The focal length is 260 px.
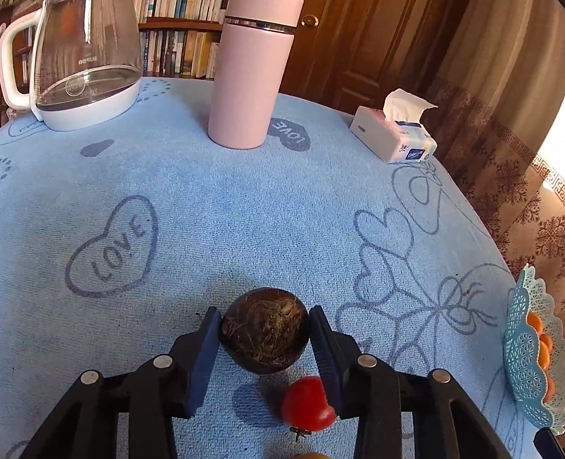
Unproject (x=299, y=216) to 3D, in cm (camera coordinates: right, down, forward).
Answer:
(1.3, -1.0, 20.0)

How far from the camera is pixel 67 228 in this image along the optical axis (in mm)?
128

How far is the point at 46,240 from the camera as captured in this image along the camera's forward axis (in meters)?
0.12

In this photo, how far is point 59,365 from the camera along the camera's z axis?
0.08 metres

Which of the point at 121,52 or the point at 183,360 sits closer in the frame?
the point at 183,360

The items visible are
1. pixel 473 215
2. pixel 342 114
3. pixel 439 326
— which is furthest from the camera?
pixel 342 114

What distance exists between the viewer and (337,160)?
28.0 centimetres

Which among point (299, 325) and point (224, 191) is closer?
point (299, 325)

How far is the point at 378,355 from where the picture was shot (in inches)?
5.52

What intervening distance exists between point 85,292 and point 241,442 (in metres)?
0.12

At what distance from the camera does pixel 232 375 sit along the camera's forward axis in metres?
0.11

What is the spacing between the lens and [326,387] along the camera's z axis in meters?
0.08

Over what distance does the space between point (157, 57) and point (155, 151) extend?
3.450 ft

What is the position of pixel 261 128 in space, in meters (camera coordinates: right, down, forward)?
(-0.020, -0.102, 0.242)

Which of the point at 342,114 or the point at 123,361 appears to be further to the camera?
the point at 342,114

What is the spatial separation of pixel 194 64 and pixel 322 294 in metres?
1.10

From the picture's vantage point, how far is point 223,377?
110mm

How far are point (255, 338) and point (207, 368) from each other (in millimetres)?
25

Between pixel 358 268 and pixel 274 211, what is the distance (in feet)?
0.25

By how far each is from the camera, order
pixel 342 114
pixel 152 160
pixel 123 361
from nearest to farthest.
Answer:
pixel 123 361
pixel 152 160
pixel 342 114

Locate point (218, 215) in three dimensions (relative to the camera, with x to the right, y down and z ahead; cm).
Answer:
(-4.5, -1.0, 17.7)

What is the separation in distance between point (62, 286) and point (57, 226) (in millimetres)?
49

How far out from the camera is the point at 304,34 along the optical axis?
88.8cm
